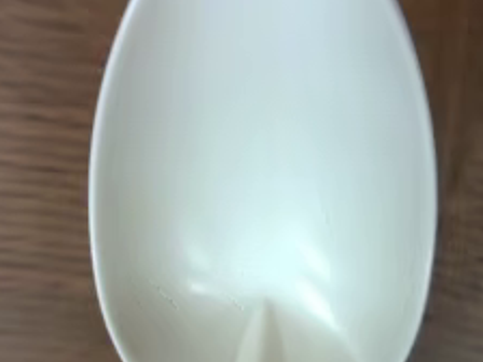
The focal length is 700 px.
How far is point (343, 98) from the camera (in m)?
0.084
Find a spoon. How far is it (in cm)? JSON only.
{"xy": [264, 179], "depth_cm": 8.6}
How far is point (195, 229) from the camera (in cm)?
8.8
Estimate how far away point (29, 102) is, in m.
0.089
